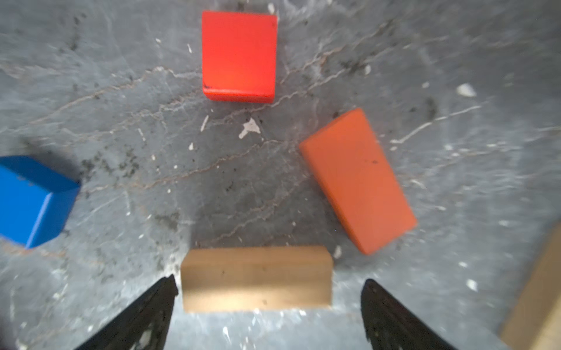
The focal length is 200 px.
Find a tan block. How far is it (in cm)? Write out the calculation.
Pixel: (256, 292)
Opposite edges: (181, 281), (332, 276)
Apparent span = √((332 − 181)² + (281 − 276)²) = 151 px
True span ≈ 7.4 cm
Depth = focal length × true span / apparent span = 200 × 7.4 / 151 = 9.8 cm
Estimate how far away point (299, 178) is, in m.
0.104
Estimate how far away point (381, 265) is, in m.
0.113
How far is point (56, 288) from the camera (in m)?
0.110
